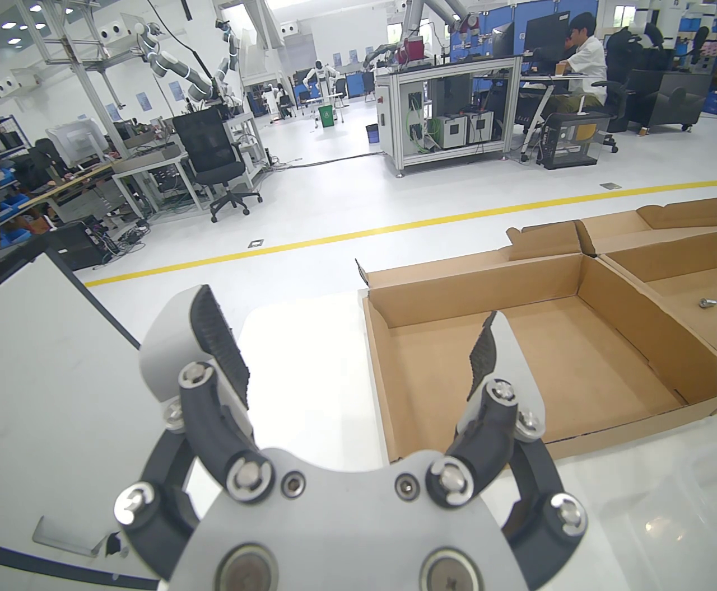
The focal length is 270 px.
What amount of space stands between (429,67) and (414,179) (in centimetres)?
99.7

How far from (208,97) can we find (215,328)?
4264 mm

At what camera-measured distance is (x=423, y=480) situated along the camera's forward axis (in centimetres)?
6.0

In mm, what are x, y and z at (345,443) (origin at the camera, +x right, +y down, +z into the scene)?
(-4, 165, 302)

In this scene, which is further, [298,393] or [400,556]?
[298,393]

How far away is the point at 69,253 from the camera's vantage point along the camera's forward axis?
8.680ft

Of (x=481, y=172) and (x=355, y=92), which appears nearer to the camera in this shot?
(x=481, y=172)

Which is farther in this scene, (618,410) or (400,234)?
(400,234)

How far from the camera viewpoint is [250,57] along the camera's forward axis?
3.953 metres

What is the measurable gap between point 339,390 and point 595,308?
14.70 inches

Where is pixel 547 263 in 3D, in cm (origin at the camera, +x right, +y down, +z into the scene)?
(28.2, -5.1, 37.1)

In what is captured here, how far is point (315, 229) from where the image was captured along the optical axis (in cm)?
240.3

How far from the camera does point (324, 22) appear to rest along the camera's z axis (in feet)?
14.604

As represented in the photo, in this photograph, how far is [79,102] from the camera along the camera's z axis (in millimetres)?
3362

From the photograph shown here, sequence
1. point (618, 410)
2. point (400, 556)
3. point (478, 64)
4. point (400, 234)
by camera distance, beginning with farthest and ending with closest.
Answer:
point (478, 64) > point (400, 234) > point (618, 410) > point (400, 556)

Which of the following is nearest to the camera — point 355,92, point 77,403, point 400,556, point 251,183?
point 400,556

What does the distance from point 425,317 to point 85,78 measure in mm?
5056

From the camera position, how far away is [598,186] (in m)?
2.123

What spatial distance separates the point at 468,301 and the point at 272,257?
77.07 inches

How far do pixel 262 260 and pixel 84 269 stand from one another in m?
2.216

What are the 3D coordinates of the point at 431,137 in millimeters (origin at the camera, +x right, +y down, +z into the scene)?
(930, -1829, 2961)

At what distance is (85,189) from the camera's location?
2.968 metres

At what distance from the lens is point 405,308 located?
0.395m
